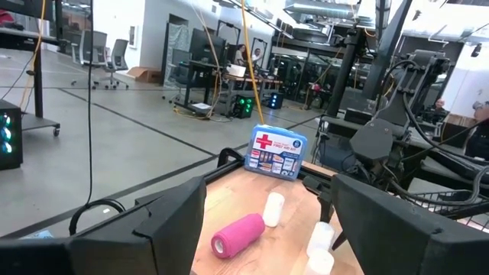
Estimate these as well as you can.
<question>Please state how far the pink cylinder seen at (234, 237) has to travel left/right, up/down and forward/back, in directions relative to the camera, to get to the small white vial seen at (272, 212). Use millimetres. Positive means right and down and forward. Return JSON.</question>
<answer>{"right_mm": 69, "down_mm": -12, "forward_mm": 91}</answer>
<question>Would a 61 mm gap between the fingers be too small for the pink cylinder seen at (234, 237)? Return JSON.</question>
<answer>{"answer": false}</answer>
